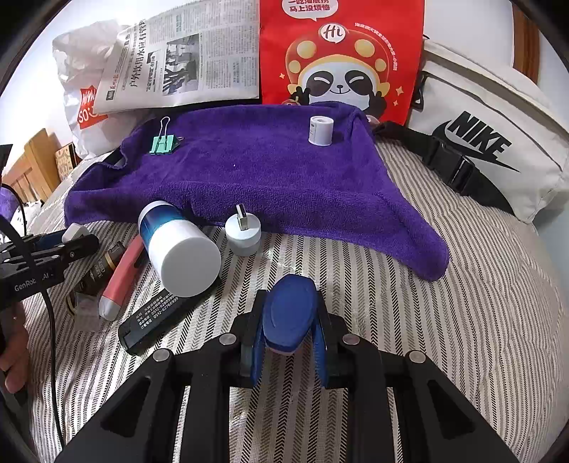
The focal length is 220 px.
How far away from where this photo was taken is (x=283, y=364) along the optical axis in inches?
4.04

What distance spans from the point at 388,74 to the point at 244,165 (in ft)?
0.79

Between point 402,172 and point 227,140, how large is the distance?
0.22 metres

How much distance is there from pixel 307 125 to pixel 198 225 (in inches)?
7.96

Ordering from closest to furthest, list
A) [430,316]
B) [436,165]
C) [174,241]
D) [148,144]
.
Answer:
[174,241]
[430,316]
[436,165]
[148,144]

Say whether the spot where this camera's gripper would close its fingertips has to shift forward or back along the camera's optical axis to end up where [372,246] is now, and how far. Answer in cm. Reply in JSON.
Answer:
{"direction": "forward", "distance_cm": 2.0}

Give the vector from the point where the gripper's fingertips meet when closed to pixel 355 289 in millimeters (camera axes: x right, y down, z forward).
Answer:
(41, -6, 2)

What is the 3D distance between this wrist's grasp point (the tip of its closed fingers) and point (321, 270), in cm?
2.9

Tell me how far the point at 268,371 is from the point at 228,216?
104mm

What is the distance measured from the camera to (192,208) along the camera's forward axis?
5.87 inches

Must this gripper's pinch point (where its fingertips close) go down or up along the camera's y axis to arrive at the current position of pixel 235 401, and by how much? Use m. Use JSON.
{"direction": "down", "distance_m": 0.045}

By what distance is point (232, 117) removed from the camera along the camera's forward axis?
27.5 centimetres

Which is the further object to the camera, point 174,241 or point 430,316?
point 430,316

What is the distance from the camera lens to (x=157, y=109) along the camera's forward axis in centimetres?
26.2

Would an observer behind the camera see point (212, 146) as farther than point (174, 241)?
Yes

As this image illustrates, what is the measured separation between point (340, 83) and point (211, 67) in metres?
0.19

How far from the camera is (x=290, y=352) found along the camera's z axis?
0.276ft

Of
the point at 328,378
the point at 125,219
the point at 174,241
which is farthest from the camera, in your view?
the point at 125,219

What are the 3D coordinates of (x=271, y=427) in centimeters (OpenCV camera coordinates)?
(-0.9, 9.2, 7.9)

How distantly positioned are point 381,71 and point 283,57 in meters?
0.14

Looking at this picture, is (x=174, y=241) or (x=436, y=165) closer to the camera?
(x=174, y=241)

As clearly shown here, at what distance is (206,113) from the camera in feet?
0.90

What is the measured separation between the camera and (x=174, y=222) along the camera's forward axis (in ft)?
0.36

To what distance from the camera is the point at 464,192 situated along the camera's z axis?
0.20m

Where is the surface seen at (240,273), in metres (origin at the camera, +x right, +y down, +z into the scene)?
(-0.032, 0.021, 0.139)

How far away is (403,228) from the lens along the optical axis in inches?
5.16

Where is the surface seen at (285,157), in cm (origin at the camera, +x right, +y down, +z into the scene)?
(-0.4, -9.1, 22.6)
